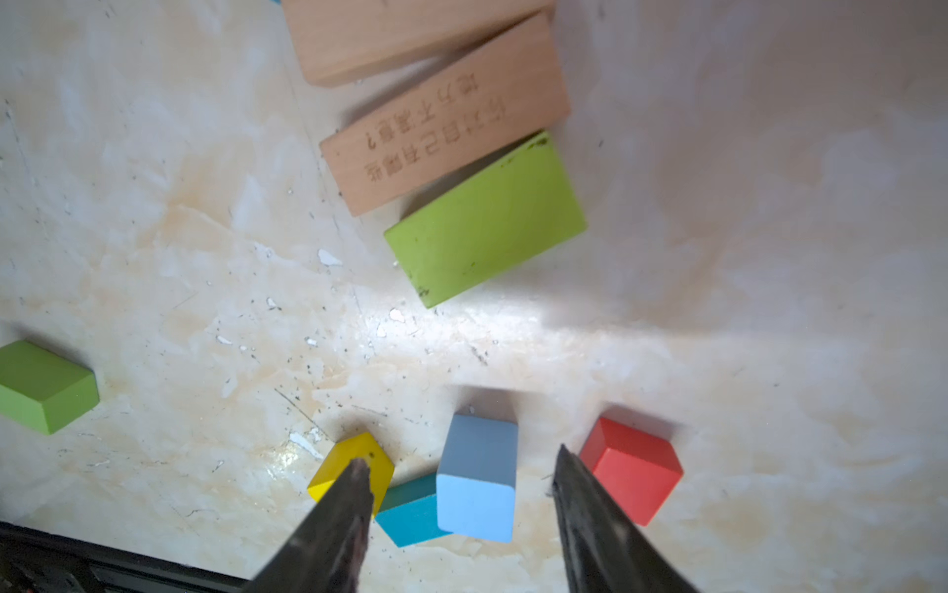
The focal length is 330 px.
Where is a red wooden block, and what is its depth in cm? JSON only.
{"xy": [630, 460], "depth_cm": 12.5}
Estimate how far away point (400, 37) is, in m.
0.095
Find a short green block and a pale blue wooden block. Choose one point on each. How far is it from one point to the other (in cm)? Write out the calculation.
Short green block: pixel (511, 211), depth ≈ 10.5 cm
Pale blue wooden block: pixel (479, 458), depth ≈ 13.0 cm
Difference across the image ≈ 8.5 cm
Depth difference = 13.0 - 10.5 = 2.5 cm
Distance = √(difference across the image² + depth difference²) = √(8.5² + 2.5²) = 8.9 cm
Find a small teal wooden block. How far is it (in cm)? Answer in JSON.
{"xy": [406, 517], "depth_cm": 16.4}
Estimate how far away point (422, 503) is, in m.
0.159
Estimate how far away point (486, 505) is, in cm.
12.6
